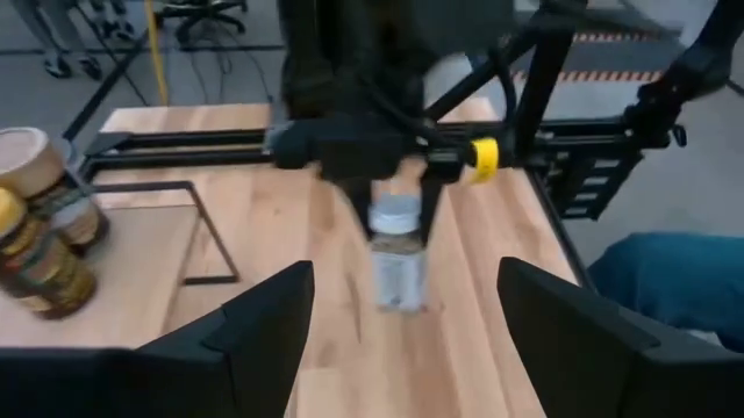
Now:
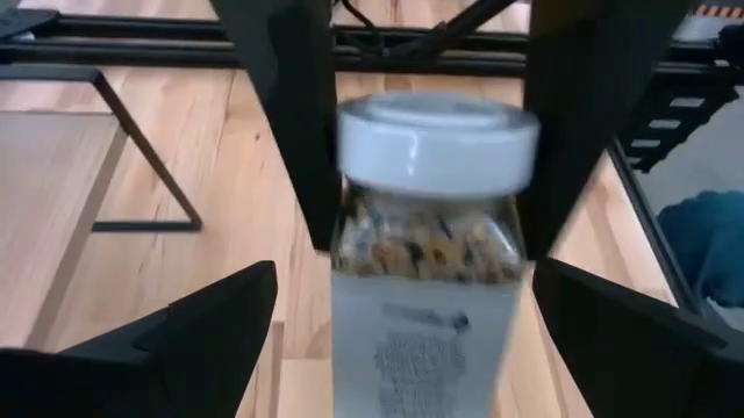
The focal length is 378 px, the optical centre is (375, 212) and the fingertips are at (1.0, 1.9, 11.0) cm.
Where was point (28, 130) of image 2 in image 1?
[144, 219]
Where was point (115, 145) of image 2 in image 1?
[195, 225]
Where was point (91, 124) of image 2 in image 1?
[183, 212]
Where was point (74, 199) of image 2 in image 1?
[175, 263]
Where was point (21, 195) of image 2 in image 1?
[145, 260]
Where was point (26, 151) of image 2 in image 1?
[146, 232]
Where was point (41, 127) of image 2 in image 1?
[153, 217]
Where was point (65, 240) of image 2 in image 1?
[170, 291]
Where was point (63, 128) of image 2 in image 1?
[165, 216]
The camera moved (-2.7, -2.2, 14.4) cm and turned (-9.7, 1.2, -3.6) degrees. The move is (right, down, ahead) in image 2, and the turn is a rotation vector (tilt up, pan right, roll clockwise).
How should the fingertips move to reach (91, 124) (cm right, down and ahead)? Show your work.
In image 1: (183, 212)
Lens distortion: small
Without the rotation = (183, 212) rotated by (9.7, -1.2, 3.6) degrees = (172, 134)
Shift in x = 172 - 91 = 81 px
Pixels from centre = 172 - 375 = -203 px
Depth = (focal length × move right - pixels from centre × move ahead) / shift = (378 × (-2.7) - (-203) × 14.4) / 81 = (-1020.6 - (-2923.2)) / 81 = 1902.6 / 81 = 23.5 cm
Right of the camera ≈ -17.9 cm
Down from the camera ≈ -5.6 cm
From the fingertips = (right, down, depth) - fingertips = (-17.9, -5.6, 23.5) - (1.0, 1.9, 11.0) = (-18.9, -7.5, 12.5) cm
Would the fingertips close on that exact spot? no
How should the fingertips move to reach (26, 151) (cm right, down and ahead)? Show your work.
In image 1: (146, 232)
Lens distortion: small
Without the rotation = (146, 232) rotated by (9.7, -1.2, 3.6) degrees = (134, 153)
Shift in x = 134 - 26 = 108 px
Pixels from centre = 134 - 375 = -241 px
Depth = (focal length × move right - pixels from centre × move ahead) / shift = (378 × (-2.7) - (-241) × 14.4) / 108 = (-1020.6 - (-3470.4)) / 108 = 2449.8 / 108 = 22.7 cm
Right of the camera ≈ -21.3 cm
Down from the camera ≈ -3.7 cm
From the fingertips = (right, down, depth) - fingertips = (-21.3, -3.7, 22.7) - (1.0, 1.9, 11.0) = (-22.3, -5.6, 11.7) cm
Would the fingertips close on that exact spot? no
